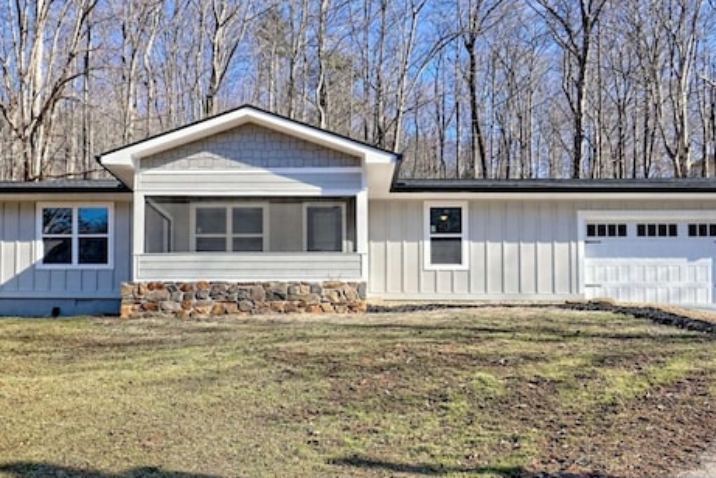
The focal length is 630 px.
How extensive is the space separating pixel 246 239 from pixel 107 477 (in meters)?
10.9

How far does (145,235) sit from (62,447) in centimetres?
796

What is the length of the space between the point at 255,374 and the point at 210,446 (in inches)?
78.6

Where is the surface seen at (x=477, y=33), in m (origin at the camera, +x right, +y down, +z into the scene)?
(4.55, -7.85, 23.82)

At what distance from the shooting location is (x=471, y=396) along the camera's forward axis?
5211 mm

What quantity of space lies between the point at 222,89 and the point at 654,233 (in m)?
19.0

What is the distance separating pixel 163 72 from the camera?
25.6 m

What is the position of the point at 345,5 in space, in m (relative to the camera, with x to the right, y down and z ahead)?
(-0.49, -9.13, 24.21)

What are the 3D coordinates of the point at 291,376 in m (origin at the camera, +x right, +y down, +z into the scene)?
(-0.64, 1.31, 6.00)

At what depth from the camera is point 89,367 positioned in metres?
6.57

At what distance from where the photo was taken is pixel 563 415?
4739 mm

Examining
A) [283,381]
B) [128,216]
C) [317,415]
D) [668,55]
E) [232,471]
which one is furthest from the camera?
[668,55]

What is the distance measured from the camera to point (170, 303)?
36.0 feet

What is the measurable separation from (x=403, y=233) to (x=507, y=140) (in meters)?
18.6

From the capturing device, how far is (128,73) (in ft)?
76.6

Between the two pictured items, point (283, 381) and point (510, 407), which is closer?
point (510, 407)

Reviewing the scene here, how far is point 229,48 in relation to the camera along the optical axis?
2357 cm

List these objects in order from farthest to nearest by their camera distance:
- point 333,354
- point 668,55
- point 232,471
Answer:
point 668,55, point 333,354, point 232,471

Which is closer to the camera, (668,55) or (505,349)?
(505,349)

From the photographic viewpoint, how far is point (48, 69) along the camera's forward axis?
68.1 feet

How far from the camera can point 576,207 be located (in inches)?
524

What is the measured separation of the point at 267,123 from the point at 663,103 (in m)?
21.2

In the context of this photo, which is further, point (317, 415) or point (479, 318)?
point (479, 318)
